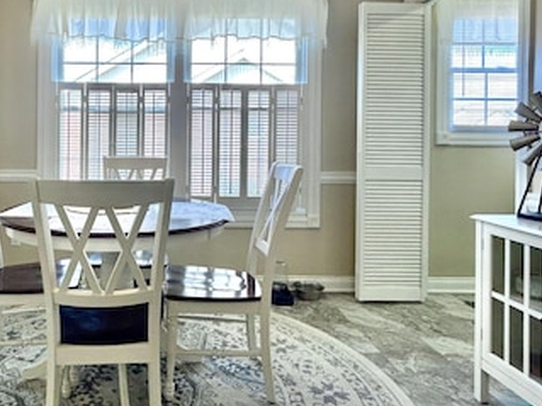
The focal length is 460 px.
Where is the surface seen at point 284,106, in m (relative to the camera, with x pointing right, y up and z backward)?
(0.08, 0.76, -3.56)

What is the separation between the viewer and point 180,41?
3321mm

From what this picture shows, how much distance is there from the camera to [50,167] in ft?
10.7

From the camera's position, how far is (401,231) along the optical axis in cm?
365

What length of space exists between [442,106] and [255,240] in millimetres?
2201

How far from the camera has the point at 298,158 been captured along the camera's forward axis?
365 centimetres

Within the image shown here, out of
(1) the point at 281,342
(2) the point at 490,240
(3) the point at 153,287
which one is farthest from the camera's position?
(1) the point at 281,342

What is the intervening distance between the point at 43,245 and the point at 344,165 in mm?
2671

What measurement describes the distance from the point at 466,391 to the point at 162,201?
1.79 m

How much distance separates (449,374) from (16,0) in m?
3.67

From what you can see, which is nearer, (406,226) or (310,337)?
(310,337)

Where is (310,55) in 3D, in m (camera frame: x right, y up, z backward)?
(0.28, 1.14, -3.54)

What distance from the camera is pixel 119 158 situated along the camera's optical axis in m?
2.82

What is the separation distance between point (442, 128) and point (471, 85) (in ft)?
1.34

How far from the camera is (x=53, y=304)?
153cm

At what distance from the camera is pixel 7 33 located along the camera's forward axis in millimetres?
3076

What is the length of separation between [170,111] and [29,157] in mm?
1161

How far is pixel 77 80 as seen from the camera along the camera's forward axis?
3220mm

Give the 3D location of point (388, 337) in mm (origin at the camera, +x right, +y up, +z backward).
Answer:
(638, -759, -3062)

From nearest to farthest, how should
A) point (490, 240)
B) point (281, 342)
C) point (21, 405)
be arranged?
point (21, 405)
point (490, 240)
point (281, 342)

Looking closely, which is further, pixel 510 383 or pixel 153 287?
pixel 510 383

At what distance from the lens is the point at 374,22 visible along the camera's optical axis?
135 inches

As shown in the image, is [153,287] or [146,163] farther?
[146,163]
